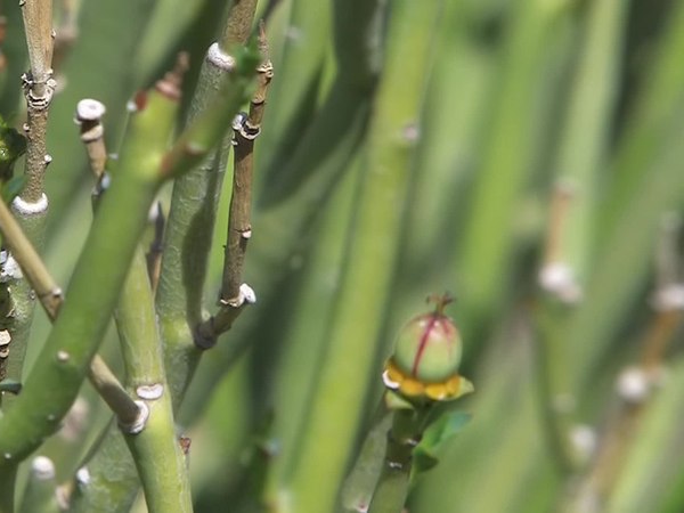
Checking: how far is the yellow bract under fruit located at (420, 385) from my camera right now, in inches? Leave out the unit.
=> 6.4
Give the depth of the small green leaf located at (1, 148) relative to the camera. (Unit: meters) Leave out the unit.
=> 0.158
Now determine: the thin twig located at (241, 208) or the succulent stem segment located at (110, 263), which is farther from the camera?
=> thin twig
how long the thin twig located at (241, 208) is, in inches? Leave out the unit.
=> 1.2
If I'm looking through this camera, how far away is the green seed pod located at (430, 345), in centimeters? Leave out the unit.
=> 16.2
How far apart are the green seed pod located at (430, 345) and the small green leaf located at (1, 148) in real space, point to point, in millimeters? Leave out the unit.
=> 41
